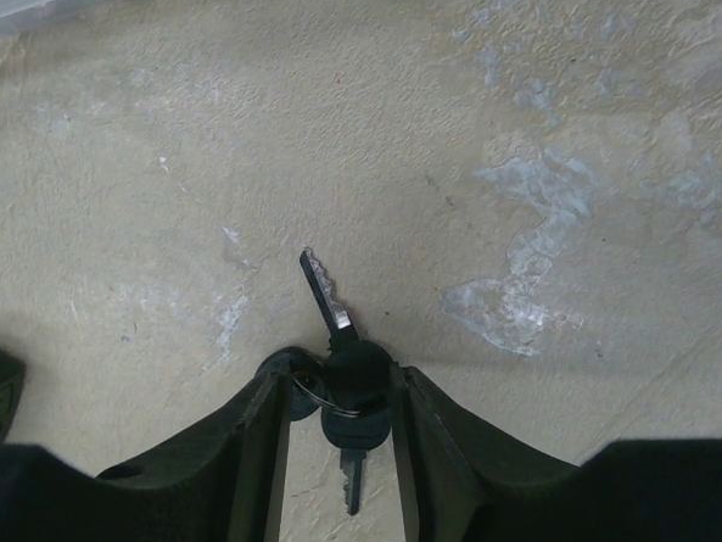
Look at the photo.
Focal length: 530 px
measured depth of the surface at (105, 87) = 14.2 centimetres
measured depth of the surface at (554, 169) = 14.1 centimetres
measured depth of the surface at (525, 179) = 14.2 centimetres
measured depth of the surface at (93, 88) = 14.2 centimetres
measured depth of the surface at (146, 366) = 17.2 centimetres
